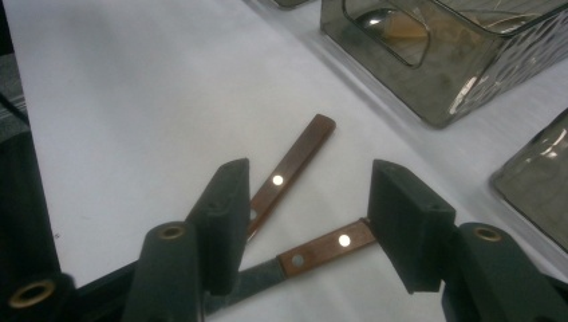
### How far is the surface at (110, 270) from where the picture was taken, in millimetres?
159 millimetres

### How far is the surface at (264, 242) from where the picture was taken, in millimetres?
167 millimetres

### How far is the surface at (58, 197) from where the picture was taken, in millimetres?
184 millimetres

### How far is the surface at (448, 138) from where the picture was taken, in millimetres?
206 millimetres

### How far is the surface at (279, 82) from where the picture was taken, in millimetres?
238 millimetres

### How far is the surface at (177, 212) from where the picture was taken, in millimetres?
177 millimetres

